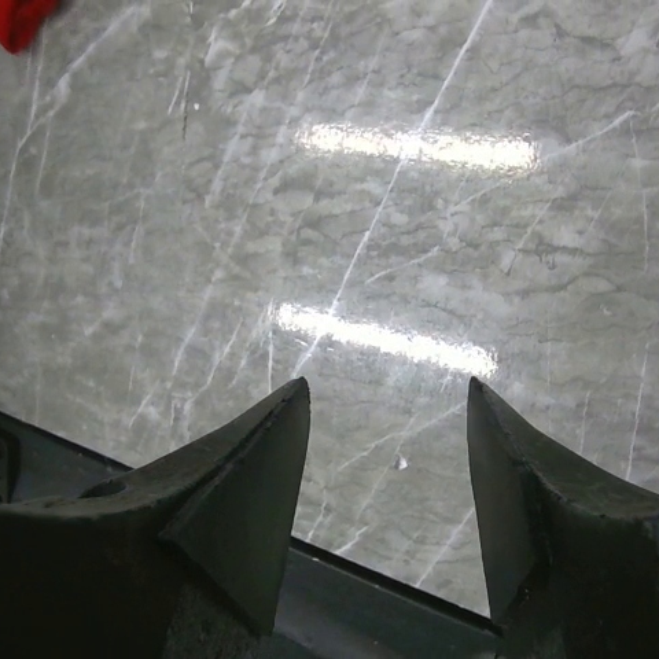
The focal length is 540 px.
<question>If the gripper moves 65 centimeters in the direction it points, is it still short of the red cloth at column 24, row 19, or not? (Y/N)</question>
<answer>N</answer>
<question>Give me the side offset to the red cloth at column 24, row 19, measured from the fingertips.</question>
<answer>Approximately 10.1 inches to the left.</answer>
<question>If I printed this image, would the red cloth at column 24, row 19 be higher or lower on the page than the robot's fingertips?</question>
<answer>The red cloth at column 24, row 19 is higher in the image.</answer>
